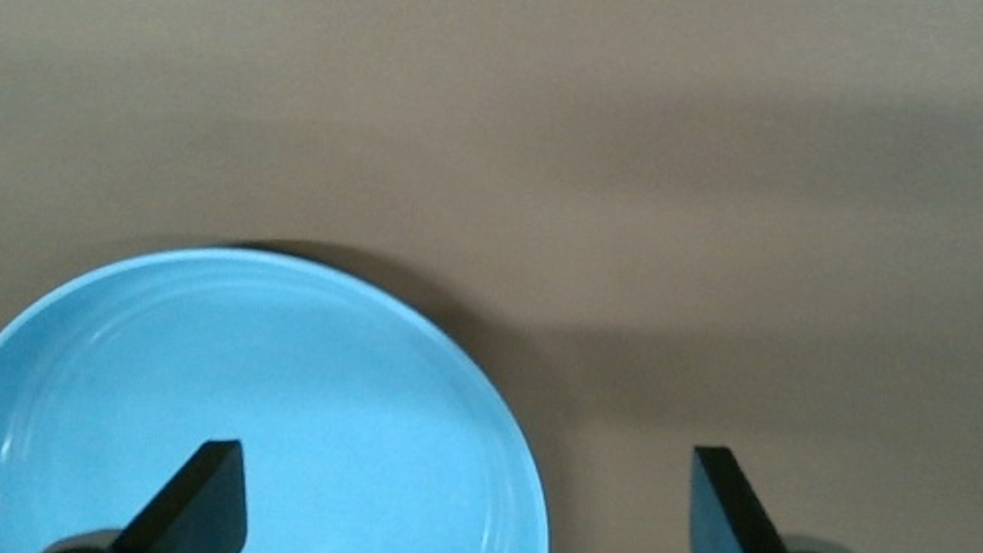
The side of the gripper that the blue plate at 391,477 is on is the left.
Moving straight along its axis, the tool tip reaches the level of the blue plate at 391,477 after 0.09 metres.
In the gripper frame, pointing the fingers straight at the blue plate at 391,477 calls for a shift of 0.03 metres left and 0.05 metres down.
